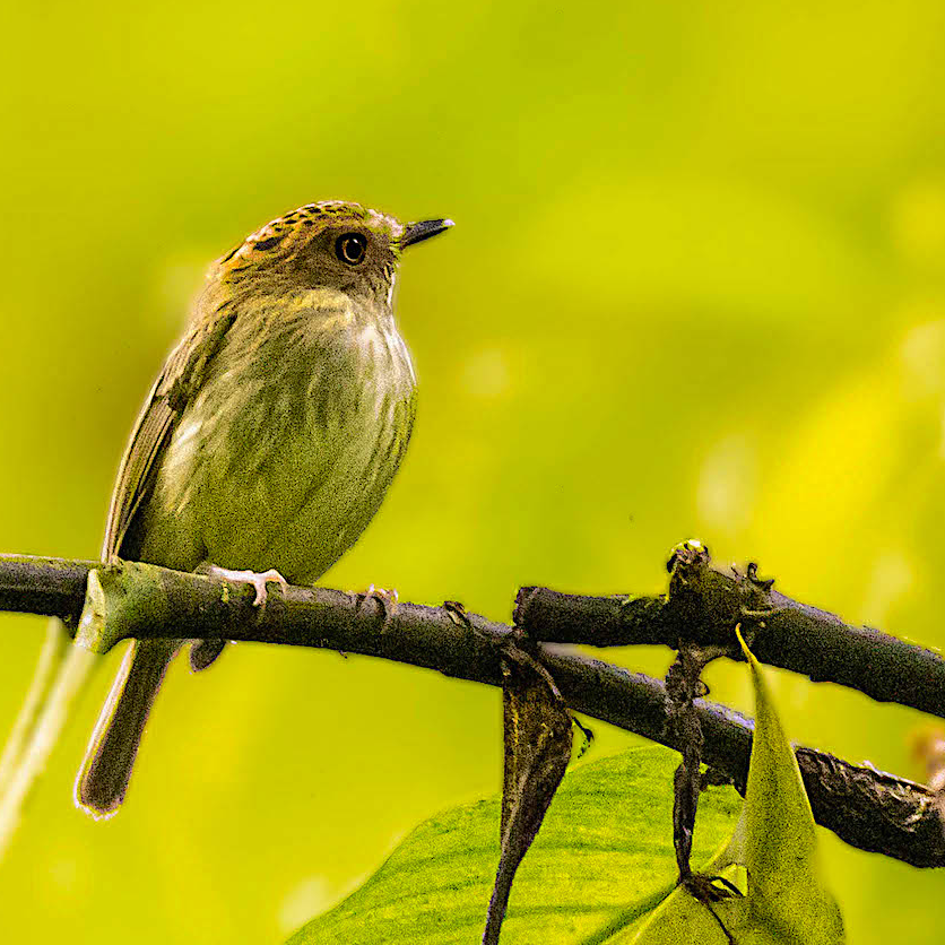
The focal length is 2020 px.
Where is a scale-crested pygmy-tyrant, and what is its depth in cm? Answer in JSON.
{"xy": [262, 433], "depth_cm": 20.2}
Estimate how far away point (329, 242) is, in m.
0.222
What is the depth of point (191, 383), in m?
0.213
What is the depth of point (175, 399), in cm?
21.4
